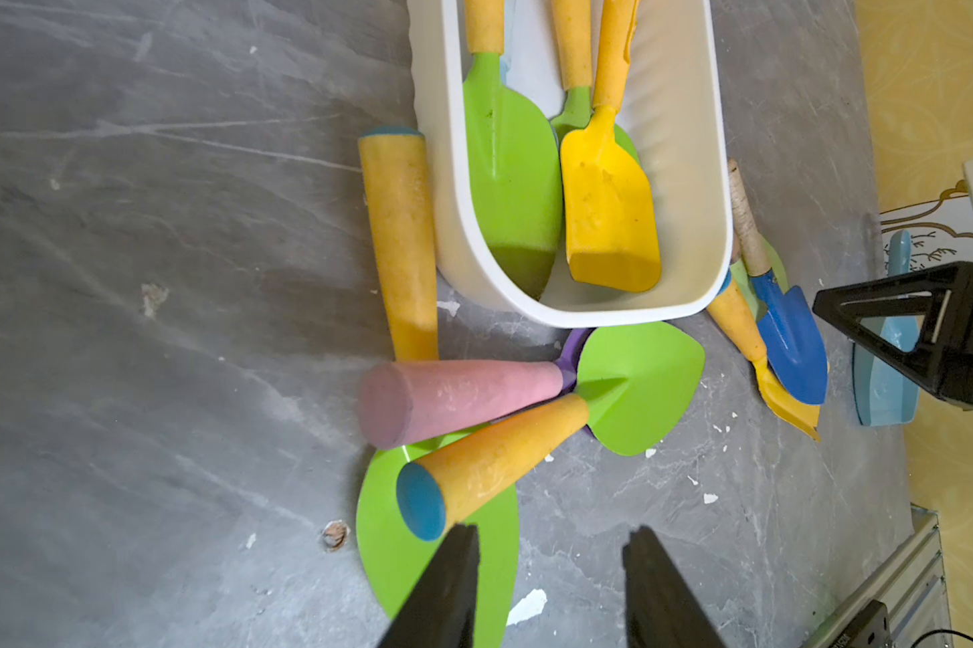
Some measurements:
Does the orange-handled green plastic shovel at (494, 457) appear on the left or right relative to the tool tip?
Going by the photo, left.

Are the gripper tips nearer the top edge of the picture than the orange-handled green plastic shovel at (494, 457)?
No.

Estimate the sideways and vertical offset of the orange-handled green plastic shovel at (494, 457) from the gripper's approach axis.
Move the gripper 1.7 centimeters to the left and 3.7 centimeters down.

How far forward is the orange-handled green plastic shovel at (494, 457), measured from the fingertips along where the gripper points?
6.2 centimeters.

